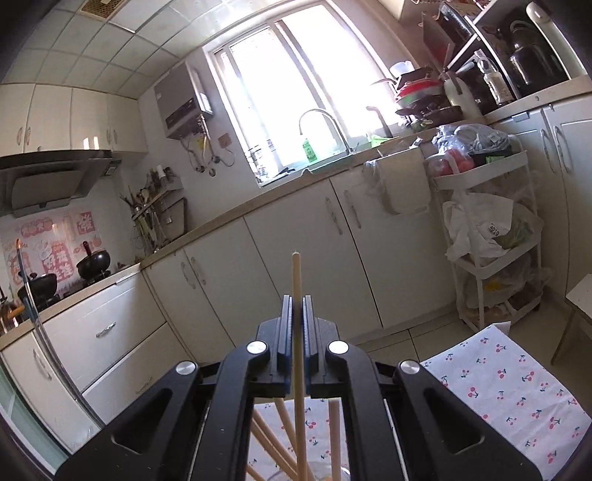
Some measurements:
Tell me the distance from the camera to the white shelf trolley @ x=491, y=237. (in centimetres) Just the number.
48.0
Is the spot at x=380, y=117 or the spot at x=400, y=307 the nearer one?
spot at x=400, y=307
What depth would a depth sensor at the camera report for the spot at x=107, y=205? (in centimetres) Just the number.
136.9
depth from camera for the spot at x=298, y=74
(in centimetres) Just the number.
126.6
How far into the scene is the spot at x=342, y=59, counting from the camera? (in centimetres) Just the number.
117.1
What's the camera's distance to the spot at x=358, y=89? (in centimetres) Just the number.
121.7
